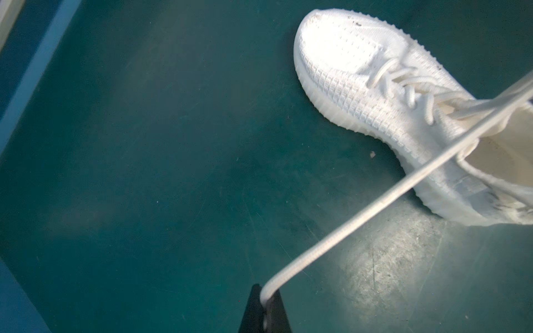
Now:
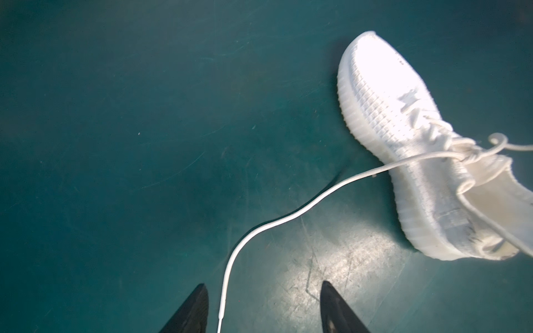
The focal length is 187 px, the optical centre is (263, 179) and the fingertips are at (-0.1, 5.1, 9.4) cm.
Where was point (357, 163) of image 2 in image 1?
[349, 149]
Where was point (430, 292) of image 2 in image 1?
[486, 262]
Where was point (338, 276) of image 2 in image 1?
[363, 271]
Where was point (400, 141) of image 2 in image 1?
[378, 118]
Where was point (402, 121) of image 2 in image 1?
[373, 96]
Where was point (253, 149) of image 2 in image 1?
[243, 178]
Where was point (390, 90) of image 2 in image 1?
[350, 65]
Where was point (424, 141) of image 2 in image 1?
[406, 108]
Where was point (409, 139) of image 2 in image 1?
[388, 112]
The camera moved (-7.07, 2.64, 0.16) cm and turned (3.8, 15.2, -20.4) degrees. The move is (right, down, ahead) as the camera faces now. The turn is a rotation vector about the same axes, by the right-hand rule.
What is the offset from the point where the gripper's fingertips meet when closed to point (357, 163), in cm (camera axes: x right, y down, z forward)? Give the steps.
In image 1: (349, 149)
Lens distortion: small
Corrected for the turn = (349, 149) rotated by (-3.8, -15.2, 20.4) degrees = (297, 184)
Disparity in x = 297 - 357 = -60 px
Pixels from centre = 297 - 263 = 34 px
Depth = (focal length * move right - pixels from centre * move ahead) / disparity = (187 * (-7.07) - 34 * 0.16) / (-60) = (-1322.09 - 5.44) / (-60) = -1327.53 / (-60) = 22.1 cm
Right of the camera = (x - centre x) * depth / focal length = (357 - 263) * 22.1 / 187 = 11.1 cm
Down from the camera = (y - centre y) * depth / focal length = (163 - 179) * 22.1 / 187 = -1.9 cm
From the fingertips = (right, down, depth) - fingertips = (11.1, -1.9, 22.1) - (-0.1, 5.1, 9.4) = (11.2, -7.0, 12.7) cm
Between the fingers? no
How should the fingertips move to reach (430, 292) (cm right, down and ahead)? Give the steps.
In image 1: (486, 262)
Lens distortion: small
Corrected for the turn = (486, 262) rotated by (-3.8, -15.2, 20.4) degrees = (365, 311)
Disparity in x = 365 - 430 = -65 px
Pixels from centre = 365 - 263 = 102 px
Depth = (focal length * move right - pixels from centre * move ahead) / disparity = (187 * (-7.07) - 102 * 0.16) / (-65) = (-1322.09 - 16.32) / (-65) = -1338.41 / (-65) = 20.6 cm
Right of the camera: about 18.5 cm
Down from the camera: about 11.5 cm
From the fingertips = (right, down, depth) - fingertips = (18.5, 11.5, 20.6) - (-0.1, 5.1, 9.4) = (18.6, 6.4, 11.2) cm
Between the fingers? no
